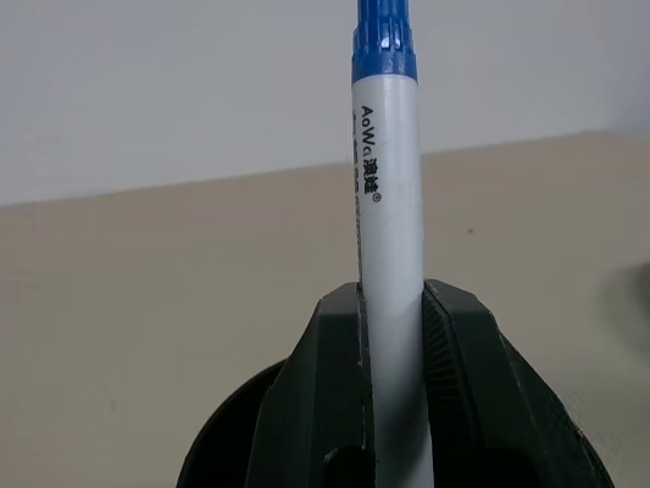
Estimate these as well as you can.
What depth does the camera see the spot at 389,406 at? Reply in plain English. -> The range from the camera to the spot at 389,406 is 86 mm.
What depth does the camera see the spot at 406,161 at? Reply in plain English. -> The range from the camera to the spot at 406,161 is 89 mm.
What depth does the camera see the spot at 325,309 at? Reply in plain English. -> The range from the camera to the spot at 325,309 is 78 mm.
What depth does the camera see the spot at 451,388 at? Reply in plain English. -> The range from the camera to the spot at 451,388 is 65 mm.
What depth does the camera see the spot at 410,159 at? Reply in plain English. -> The range from the camera to the spot at 410,159 is 90 mm.
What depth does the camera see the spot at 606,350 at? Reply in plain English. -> The range from the camera to the spot at 606,350 is 294 mm.
